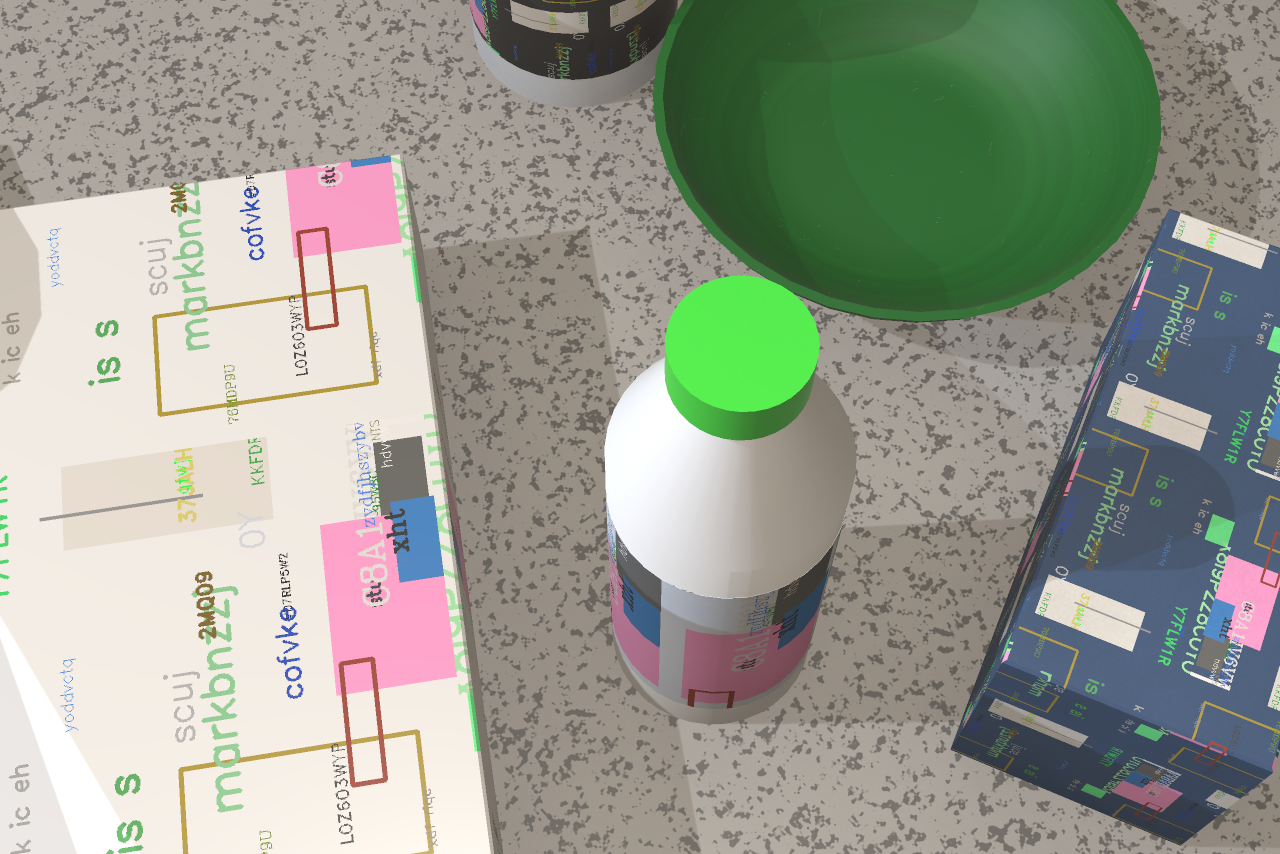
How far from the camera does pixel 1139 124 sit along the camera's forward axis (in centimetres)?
53.7

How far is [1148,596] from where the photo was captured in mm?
424

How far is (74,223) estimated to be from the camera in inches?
19.58

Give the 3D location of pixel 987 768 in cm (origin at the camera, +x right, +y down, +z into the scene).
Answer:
(9.4, 9.3, 48.6)

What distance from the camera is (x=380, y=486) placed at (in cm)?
46.4

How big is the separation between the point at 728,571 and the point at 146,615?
157 millimetres

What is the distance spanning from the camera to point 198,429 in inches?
18.52

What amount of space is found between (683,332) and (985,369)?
0.693 feet

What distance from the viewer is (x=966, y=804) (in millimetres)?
482

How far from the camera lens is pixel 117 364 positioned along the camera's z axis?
0.479 m

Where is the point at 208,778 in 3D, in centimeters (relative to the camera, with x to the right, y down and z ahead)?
(-10.4, 8.5, 43.1)

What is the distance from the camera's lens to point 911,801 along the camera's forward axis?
482mm

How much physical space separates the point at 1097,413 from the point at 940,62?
17.9 cm

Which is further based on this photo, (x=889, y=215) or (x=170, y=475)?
(x=889, y=215)

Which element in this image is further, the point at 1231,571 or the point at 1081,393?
the point at 1081,393

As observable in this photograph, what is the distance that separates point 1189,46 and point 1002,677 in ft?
0.864

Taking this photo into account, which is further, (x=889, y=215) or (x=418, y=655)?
(x=889, y=215)
